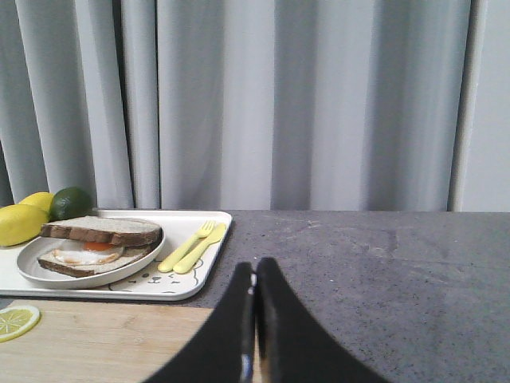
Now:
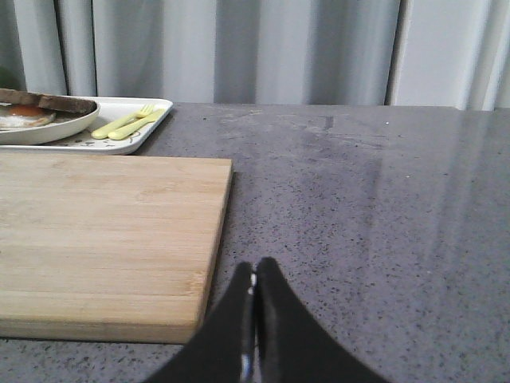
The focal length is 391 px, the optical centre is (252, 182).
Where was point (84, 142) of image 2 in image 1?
[150, 277]
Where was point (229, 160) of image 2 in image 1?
hidden
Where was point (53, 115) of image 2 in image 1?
[123, 248]
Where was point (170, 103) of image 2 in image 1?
[230, 217]
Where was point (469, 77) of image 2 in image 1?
out of view
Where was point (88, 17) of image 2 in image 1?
[155, 138]
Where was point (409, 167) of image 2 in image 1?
[489, 318]
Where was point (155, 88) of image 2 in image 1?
[214, 195]
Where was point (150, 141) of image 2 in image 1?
[212, 273]
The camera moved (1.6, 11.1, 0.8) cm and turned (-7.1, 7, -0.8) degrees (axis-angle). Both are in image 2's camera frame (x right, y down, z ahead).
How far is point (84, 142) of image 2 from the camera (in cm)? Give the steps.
Match in image 1: (150, 277)
Lens distortion: small
Corrected for the turn = (150, 277) rotated by (7.1, -7, 0.8) degrees = (99, 228)
Disparity in y = 228 - 142 = 86 px
Pixels from centre = 228 - 182 = 46 px
Depth = (focal length · move down - pixels from centre · move ahead) / disparity = (391 · 11.1 - 46 · 0.8) / 86 = (4340.1 - 36.8) / 86 = 4303.3 / 86 = 50.0 cm
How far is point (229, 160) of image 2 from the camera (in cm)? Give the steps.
Match in image 1: hidden, so can't triangulate
Depth by eye ≈ 41.8 cm
